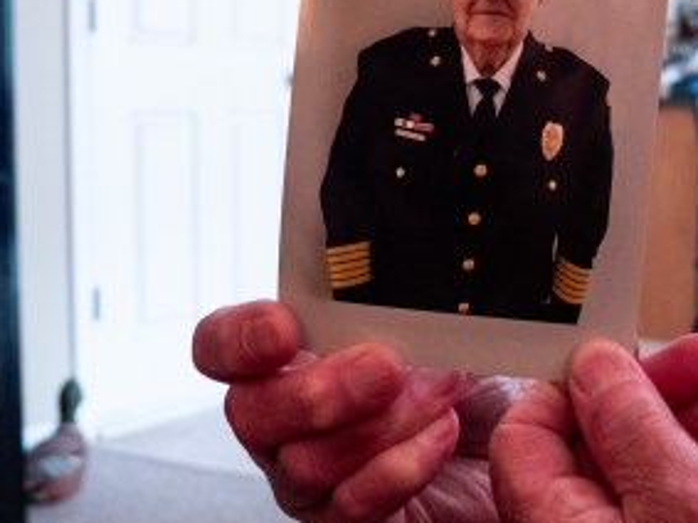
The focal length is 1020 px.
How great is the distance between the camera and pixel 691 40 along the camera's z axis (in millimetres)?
4622

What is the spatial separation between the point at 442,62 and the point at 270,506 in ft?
6.92

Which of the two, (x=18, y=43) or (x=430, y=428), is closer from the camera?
(x=430, y=428)

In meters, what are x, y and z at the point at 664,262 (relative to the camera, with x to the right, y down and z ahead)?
(1.30, 0.01, 4.10)

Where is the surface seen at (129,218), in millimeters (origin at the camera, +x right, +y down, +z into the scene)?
(-638, -134, 3158)

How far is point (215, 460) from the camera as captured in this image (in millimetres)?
2888

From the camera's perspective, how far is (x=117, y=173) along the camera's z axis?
10.2ft

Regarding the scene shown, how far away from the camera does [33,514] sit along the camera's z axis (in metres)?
2.56

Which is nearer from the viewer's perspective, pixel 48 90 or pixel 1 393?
pixel 1 393

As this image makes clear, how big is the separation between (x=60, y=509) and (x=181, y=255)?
942mm

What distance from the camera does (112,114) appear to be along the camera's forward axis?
307 cm

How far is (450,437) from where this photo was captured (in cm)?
64

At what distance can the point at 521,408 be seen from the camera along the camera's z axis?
0.55 m

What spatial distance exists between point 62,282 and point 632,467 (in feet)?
8.90

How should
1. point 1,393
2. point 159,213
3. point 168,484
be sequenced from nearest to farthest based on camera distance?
1. point 1,393
2. point 168,484
3. point 159,213

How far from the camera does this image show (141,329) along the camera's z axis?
10.6ft

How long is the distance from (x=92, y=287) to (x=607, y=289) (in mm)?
2683

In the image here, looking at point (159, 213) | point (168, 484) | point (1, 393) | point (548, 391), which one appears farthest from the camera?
point (159, 213)

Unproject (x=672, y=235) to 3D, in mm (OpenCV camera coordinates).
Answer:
(1333, -101, 4093)

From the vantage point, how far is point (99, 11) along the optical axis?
2996 millimetres

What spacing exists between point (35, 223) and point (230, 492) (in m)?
0.93

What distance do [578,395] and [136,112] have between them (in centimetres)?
275

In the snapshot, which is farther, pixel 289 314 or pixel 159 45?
pixel 159 45
